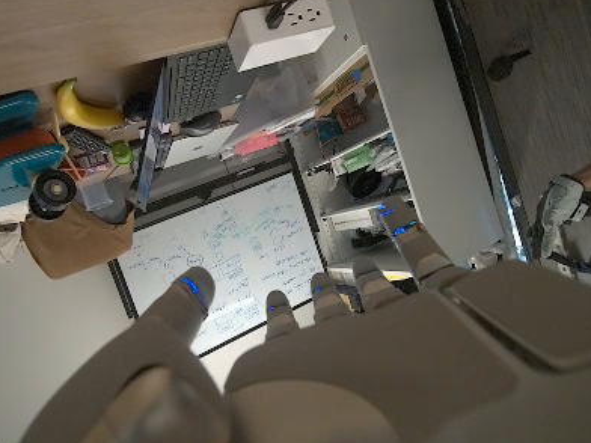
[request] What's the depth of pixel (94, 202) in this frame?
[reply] approximately 935 millimeters
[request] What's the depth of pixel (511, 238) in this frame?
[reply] approximately 1708 millimeters
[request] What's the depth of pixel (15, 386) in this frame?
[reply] approximately 1718 millimeters
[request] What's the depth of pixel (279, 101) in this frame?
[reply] approximately 1568 millimeters
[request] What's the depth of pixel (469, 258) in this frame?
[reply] approximately 1649 millimeters
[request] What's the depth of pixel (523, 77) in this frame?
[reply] approximately 1468 millimeters
